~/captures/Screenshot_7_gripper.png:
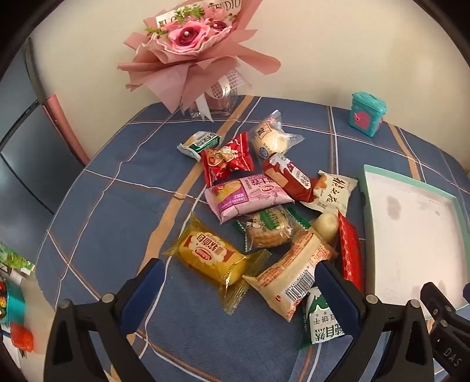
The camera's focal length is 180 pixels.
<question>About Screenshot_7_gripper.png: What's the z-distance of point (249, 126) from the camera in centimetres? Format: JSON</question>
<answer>{"value_cm": 36.0}</answer>
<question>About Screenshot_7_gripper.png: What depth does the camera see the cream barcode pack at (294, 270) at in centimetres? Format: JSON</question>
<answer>{"value_cm": 15.8}</answer>
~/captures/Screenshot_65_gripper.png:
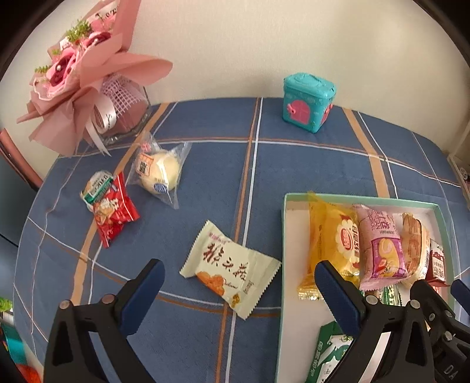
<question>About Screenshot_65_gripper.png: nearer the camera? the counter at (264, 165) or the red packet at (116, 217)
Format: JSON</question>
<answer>{"value": "red packet"}</answer>
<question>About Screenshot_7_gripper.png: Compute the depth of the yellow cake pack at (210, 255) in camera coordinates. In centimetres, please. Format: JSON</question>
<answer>{"value_cm": 17.1}</answer>
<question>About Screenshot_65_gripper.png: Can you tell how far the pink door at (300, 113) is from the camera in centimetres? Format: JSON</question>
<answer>{"value_cm": 26.0}</answer>
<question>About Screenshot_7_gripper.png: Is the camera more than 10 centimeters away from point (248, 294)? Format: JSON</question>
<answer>{"value": true}</answer>
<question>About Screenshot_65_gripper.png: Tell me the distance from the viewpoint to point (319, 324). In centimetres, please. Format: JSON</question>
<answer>{"value_cm": 14.2}</answer>
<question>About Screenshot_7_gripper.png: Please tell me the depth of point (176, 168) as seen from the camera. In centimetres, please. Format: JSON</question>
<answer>{"value_cm": 31.7}</answer>
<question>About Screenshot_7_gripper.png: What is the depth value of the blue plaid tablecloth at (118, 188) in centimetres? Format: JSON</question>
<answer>{"value_cm": 31.5}</answer>
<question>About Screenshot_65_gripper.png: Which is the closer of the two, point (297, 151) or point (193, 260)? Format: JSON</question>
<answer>{"value": "point (193, 260)"}</answer>
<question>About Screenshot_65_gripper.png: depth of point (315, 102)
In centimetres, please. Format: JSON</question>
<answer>{"value_cm": 22.6}</answer>
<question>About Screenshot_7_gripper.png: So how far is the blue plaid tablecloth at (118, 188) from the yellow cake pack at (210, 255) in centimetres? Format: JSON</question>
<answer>{"value_cm": 27.9}</answer>
